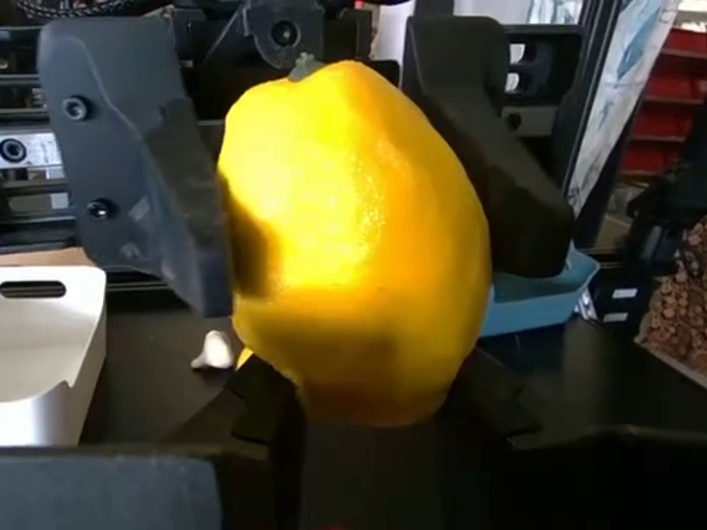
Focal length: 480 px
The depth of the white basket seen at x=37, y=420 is 27.8cm.
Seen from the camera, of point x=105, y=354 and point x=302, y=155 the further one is point x=105, y=354.
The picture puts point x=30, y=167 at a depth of 11.8cm.
